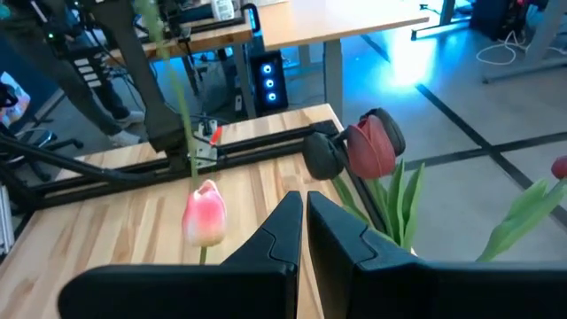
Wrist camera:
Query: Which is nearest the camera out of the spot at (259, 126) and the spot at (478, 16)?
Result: The spot at (259, 126)
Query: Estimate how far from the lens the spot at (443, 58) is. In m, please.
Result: Approx. 2.68 metres
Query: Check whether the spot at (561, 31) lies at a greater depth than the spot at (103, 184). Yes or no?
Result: Yes
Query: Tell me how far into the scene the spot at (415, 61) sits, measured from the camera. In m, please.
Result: Approx. 2.70 metres
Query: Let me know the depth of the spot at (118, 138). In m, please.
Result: Approx. 2.21 metres
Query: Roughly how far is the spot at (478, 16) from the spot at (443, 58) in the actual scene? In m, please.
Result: Approx. 0.73 metres
